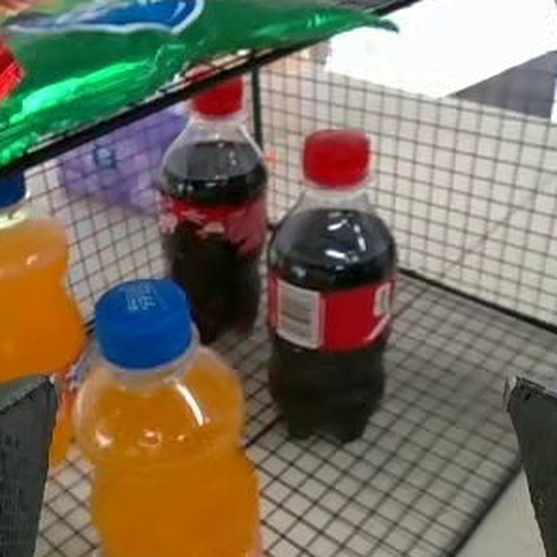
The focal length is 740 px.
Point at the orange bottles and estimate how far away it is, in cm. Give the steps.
Position in the image: (169, 490)
Endpoints: (91, 480), (244, 454)
Apparent size = √((244 - 91)² + (480 - 454)²) = 155 px
Real size ≈ 5.1 cm
Distance = focal length · real size / apparent size = 740 · 5.1 / 155 = 24.3 cm
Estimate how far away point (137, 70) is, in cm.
17.7
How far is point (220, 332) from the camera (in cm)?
42.9
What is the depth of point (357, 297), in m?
0.32
